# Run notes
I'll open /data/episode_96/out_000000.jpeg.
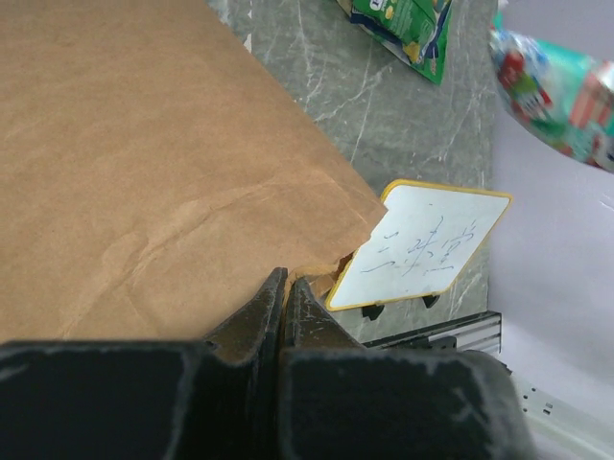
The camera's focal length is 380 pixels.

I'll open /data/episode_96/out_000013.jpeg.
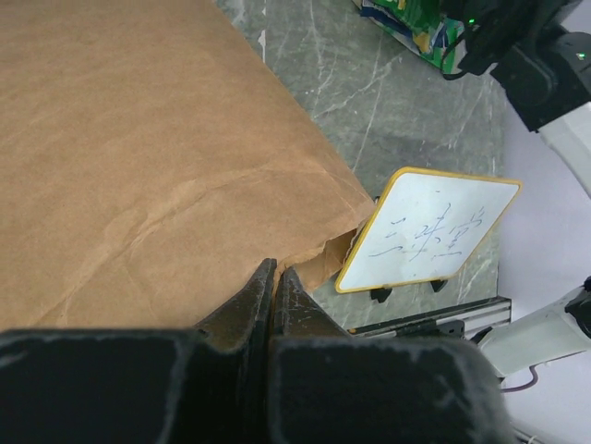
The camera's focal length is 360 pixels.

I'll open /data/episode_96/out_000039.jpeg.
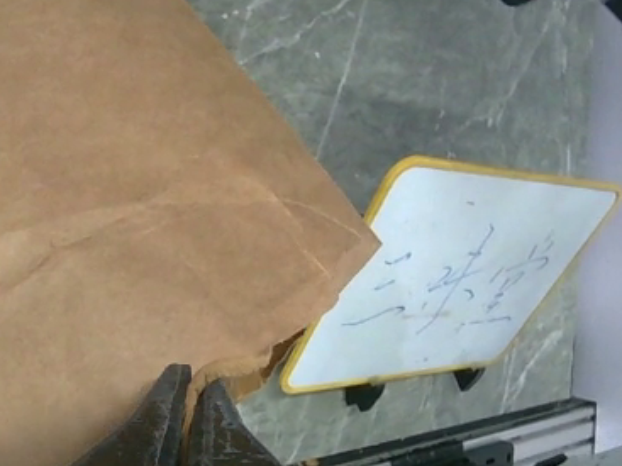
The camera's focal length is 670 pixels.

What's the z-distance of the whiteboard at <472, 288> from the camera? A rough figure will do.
Somewhere near 582 mm.

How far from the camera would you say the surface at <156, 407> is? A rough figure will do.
I'd say 108 mm.

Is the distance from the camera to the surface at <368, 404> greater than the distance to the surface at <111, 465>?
Yes

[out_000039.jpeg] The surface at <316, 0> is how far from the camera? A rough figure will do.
Estimated at 572 mm.

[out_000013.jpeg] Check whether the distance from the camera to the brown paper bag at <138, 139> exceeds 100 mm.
Yes

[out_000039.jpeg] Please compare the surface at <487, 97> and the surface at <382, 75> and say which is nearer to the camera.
The closer one is the surface at <382, 75>.

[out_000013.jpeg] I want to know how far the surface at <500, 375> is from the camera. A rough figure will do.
529 mm or so.

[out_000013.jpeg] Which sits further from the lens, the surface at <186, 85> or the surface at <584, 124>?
The farther one is the surface at <584, 124>.

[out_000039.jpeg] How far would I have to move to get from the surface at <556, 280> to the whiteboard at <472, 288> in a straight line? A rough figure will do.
I'd say 130 mm.

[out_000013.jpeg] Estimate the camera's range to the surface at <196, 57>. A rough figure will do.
230 mm.

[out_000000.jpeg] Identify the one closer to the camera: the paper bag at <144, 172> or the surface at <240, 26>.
The paper bag at <144, 172>.

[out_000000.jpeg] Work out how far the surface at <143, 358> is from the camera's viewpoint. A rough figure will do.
About 34 mm.

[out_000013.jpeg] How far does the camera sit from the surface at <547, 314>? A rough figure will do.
About 447 mm.

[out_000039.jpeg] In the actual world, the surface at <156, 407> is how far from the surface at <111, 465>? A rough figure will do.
Approximately 24 mm.

